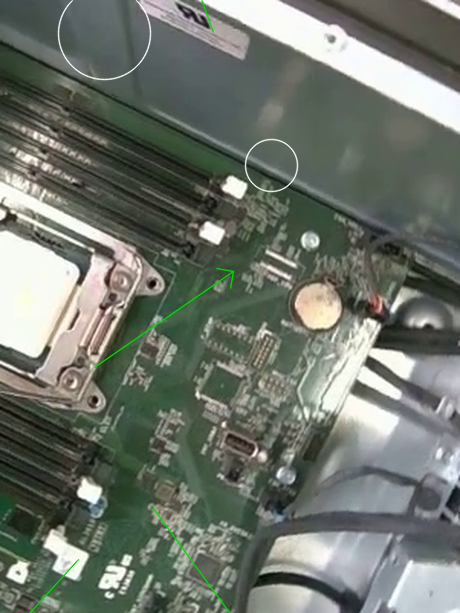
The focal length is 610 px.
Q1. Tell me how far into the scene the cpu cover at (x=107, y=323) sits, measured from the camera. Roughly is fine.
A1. 250 mm

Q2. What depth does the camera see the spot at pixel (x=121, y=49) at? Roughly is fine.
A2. 190 mm

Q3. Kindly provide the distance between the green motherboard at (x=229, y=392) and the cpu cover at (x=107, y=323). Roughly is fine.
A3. 60 mm

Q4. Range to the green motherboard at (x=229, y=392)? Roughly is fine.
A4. 263 mm

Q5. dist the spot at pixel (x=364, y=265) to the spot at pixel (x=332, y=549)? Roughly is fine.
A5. 130 mm

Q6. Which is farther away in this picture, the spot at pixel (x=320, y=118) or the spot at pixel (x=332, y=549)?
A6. the spot at pixel (x=332, y=549)

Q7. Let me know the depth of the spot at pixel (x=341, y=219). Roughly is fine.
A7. 264 mm

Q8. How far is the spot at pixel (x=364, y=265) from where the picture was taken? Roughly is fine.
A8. 265 mm

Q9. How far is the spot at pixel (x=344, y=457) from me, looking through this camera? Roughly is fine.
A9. 284 mm

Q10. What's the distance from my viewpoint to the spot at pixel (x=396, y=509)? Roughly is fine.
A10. 288 mm

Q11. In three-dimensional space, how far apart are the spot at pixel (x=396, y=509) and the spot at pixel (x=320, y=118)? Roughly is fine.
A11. 193 mm

